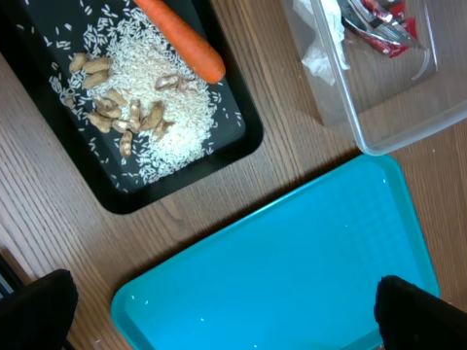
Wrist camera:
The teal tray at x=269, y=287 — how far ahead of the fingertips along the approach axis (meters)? Approx. 0.250 meters.
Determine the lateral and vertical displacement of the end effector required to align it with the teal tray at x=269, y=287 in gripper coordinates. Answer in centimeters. Go 5.9 centimeters right and 25.4 centimeters down.
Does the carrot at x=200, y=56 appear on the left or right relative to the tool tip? The carrot at x=200, y=56? left.
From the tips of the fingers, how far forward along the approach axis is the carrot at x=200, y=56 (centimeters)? About 26.0 centimeters along the axis.
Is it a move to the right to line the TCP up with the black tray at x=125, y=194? no
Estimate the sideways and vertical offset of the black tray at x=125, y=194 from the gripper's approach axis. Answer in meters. Go 0.116 meters left and 0.105 meters down.
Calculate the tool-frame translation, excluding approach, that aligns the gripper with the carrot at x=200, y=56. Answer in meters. Go 0.026 meters left and 0.041 meters up.
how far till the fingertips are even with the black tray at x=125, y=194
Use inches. I'd say 9.5 inches.
